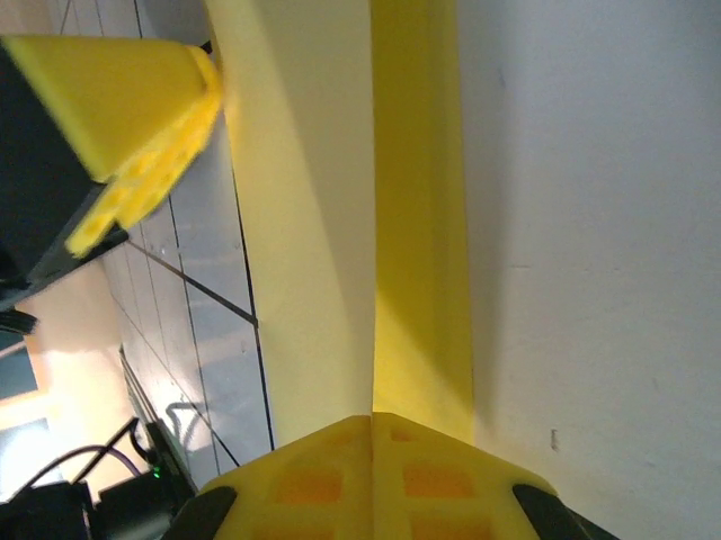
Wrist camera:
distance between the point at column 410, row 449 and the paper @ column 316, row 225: 6.5 cm
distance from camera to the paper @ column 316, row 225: 11.9 cm
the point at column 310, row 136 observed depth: 11.2 cm
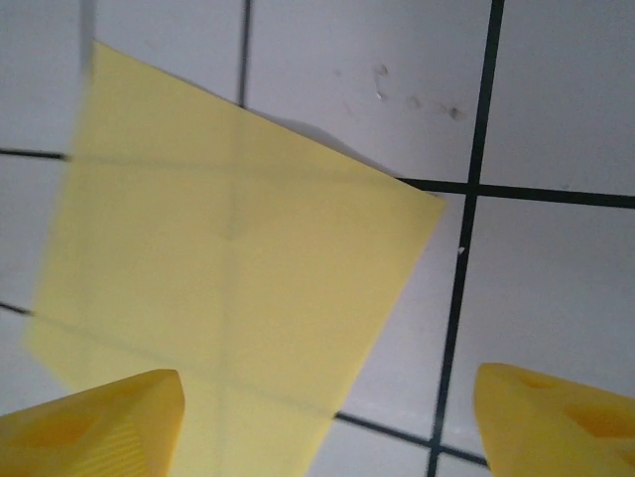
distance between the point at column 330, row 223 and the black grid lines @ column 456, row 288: 5.5 cm
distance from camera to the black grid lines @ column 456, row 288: 14.4 cm
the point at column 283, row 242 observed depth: 17.1 cm
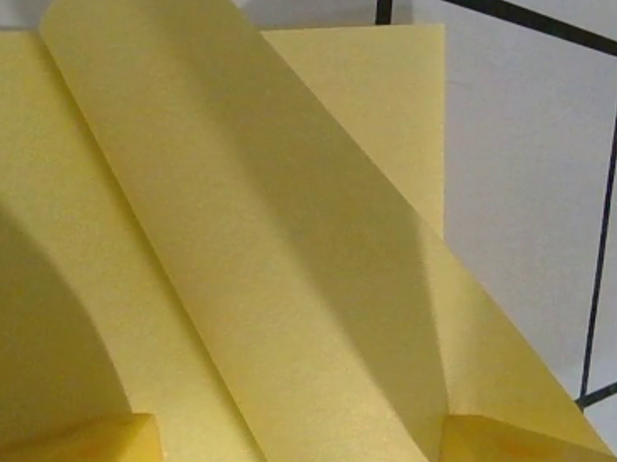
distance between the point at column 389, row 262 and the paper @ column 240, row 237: 2.1 cm
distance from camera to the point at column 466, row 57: 13.2 cm
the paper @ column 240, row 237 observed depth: 8.8 cm
